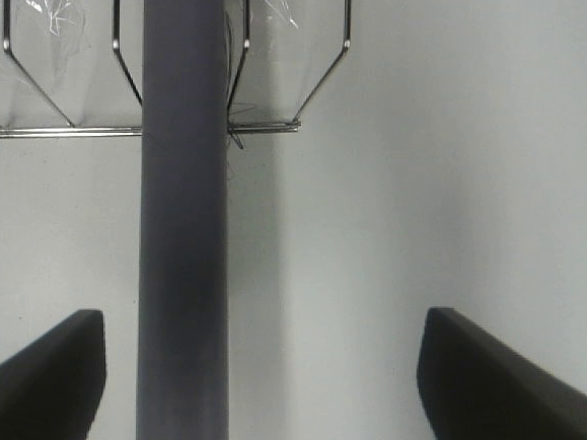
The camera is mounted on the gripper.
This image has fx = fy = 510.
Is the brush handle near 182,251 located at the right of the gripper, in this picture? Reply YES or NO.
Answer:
NO
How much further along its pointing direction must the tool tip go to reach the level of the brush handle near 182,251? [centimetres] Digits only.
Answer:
3.8
